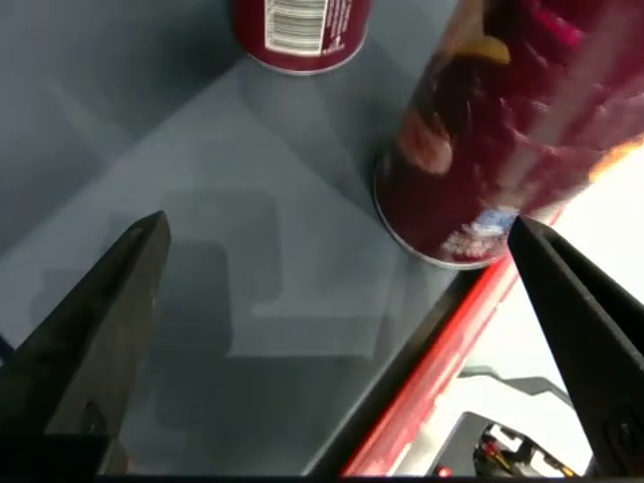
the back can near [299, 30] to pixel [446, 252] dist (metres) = 0.11
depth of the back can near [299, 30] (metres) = 0.19
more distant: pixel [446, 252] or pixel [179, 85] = pixel [179, 85]
